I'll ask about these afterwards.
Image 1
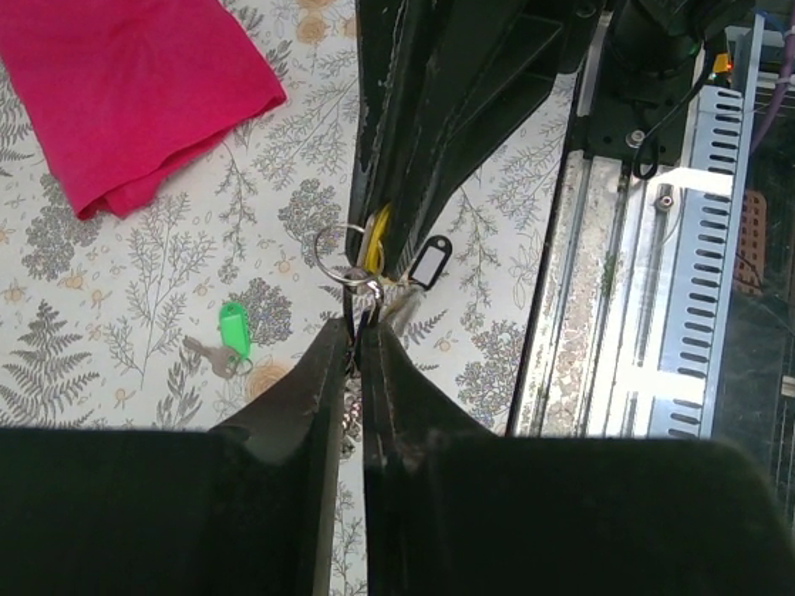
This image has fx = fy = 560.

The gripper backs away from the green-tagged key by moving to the right.
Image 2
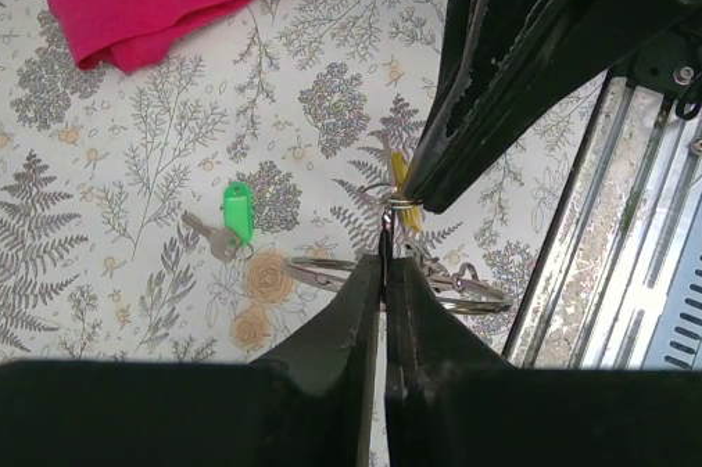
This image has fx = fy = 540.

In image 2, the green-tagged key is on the left.
